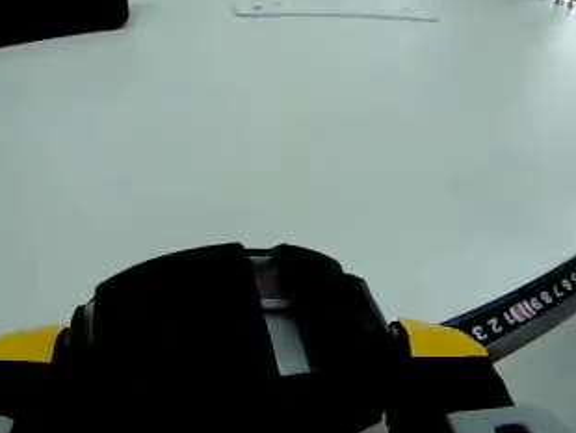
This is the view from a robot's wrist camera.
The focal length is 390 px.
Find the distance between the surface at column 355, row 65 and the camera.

35.5 cm

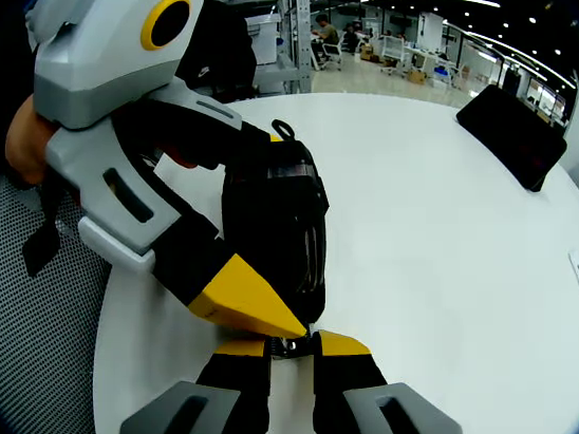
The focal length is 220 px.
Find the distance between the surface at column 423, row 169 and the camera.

23.1 cm

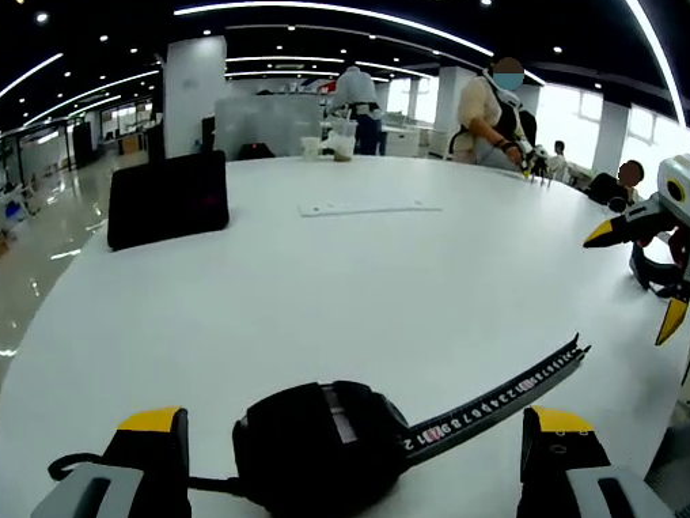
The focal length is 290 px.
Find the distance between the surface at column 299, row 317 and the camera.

28.1 cm

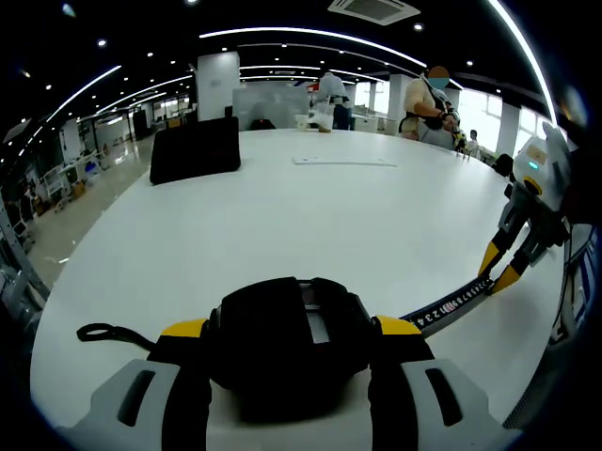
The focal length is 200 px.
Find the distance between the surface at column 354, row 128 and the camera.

292.7 cm

